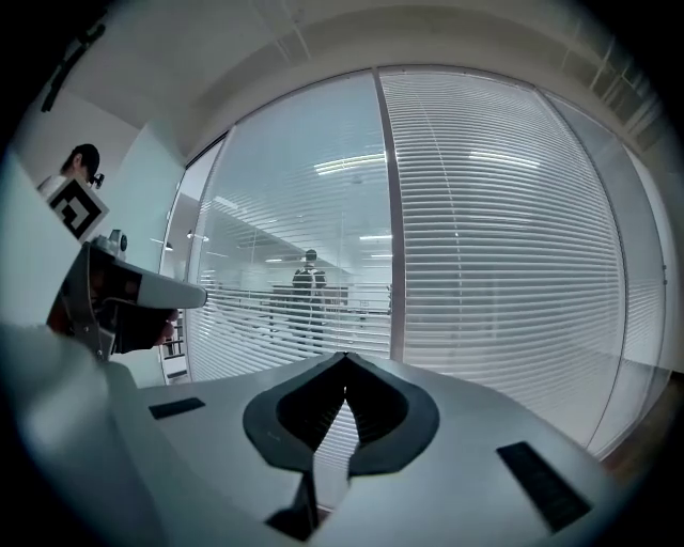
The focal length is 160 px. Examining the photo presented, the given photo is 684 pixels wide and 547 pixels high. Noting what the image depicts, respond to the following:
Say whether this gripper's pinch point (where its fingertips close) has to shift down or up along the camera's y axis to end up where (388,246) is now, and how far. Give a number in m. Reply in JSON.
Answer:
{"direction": "up", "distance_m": 0.123}

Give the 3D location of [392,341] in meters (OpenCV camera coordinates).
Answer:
(0.126, 0.178, 0.384)

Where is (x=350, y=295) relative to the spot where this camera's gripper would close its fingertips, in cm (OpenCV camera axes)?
(2.6, 1.3, 33.9)

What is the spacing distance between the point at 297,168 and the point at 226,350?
820 mm

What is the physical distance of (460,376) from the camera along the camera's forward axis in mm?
319

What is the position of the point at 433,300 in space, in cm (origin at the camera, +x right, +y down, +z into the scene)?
(22.5, 7.2, 36.9)

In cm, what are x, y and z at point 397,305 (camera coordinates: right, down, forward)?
(13.5, 8.4, 39.1)

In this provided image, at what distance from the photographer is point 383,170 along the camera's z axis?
453 millimetres

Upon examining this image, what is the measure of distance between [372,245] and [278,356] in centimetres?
47.4

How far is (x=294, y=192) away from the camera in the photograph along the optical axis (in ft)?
1.791

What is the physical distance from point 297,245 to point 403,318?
389mm

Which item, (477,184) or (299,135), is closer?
(477,184)

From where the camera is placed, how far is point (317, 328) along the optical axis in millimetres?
461

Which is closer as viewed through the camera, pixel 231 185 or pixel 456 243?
pixel 456 243

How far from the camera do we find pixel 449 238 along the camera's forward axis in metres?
0.374

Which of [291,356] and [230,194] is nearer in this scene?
[291,356]

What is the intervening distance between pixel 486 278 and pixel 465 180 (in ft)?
0.958

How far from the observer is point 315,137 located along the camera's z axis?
0.555m

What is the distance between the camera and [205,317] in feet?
2.052

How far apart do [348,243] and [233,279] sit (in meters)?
0.497

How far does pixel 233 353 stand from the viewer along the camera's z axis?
1.817 ft

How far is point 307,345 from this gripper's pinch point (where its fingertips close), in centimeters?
41.1

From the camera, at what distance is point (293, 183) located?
0.553 m

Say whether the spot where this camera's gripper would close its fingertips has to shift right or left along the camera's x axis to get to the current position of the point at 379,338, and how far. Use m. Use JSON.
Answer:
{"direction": "right", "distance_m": 0.104}

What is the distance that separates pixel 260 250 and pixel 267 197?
0.224 meters
